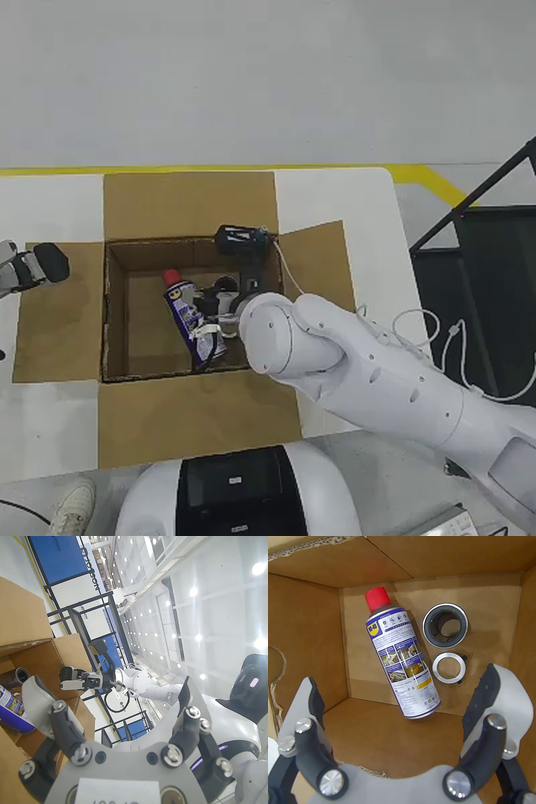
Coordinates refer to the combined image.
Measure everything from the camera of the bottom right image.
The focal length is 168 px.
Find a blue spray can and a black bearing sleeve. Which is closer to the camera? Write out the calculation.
Blue spray can: pixel (401, 655), depth: about 22.8 cm
Black bearing sleeve: pixel (444, 625), depth: about 25.5 cm
Depths: 22.8 < 25.5
Closer: blue spray can
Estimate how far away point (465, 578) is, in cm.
22.9
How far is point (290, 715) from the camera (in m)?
0.088
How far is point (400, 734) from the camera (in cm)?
24.4
